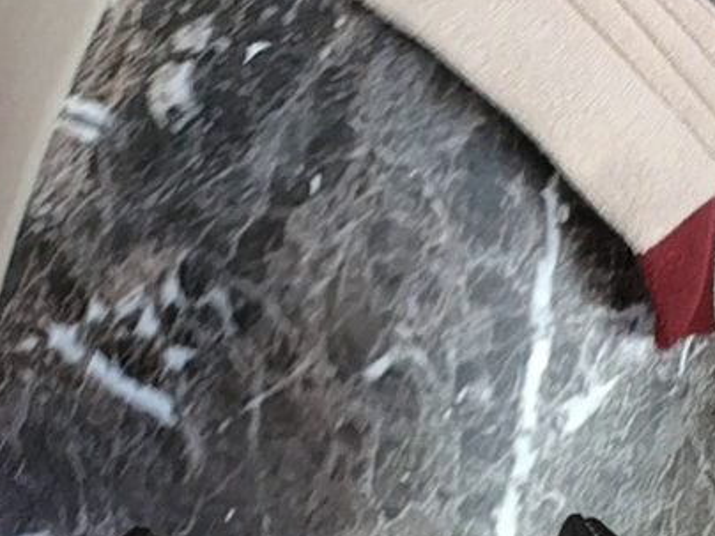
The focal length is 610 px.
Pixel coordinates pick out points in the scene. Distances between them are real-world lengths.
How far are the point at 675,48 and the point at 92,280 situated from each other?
0.541ft

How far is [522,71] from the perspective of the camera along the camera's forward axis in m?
0.137

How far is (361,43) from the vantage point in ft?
0.455

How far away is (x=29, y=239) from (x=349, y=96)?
0.087 metres

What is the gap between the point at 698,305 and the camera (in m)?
0.143

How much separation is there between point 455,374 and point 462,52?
0.078 metres

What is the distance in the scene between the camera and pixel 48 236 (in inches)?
5.37

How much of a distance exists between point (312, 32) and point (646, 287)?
108 millimetres

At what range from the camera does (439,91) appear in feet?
0.462

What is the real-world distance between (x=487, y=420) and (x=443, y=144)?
6.9 cm

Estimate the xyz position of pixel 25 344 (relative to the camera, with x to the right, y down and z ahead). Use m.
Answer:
(-0.084, 0.020, 0.138)

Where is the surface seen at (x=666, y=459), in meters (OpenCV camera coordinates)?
(0.088, 0.056, 0.153)

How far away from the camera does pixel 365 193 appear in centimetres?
14.1

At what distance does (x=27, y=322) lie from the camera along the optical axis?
0.137 meters

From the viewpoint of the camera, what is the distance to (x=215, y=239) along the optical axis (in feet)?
0.458

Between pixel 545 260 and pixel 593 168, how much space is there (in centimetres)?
2.6

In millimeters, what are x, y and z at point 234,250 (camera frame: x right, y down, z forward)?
(-29, -4, 140)

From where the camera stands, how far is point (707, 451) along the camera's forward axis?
0.506ft
